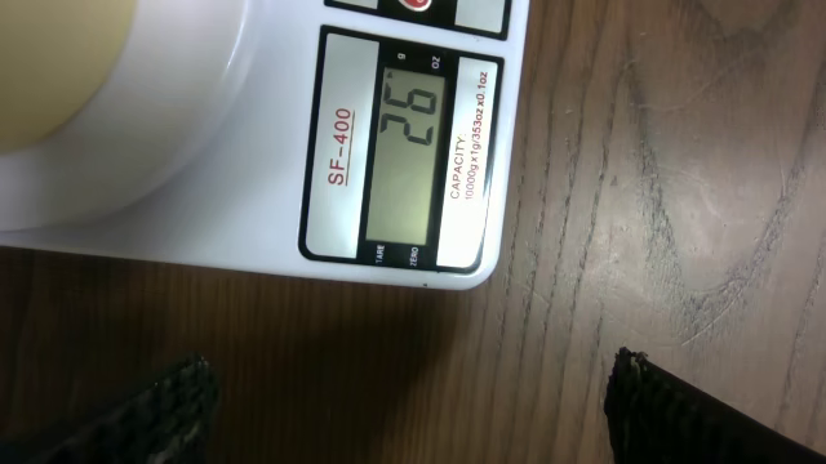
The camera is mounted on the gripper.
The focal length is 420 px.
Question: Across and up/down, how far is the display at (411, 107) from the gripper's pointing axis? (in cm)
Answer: left: 0.1, up: 5.0

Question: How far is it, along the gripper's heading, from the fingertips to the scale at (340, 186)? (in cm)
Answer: 4.7

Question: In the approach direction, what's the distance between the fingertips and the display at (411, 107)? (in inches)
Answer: 2.4

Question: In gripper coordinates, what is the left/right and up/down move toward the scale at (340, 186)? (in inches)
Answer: left: 0.9, up: 1.2

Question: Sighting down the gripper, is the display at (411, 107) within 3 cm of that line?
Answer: Nope

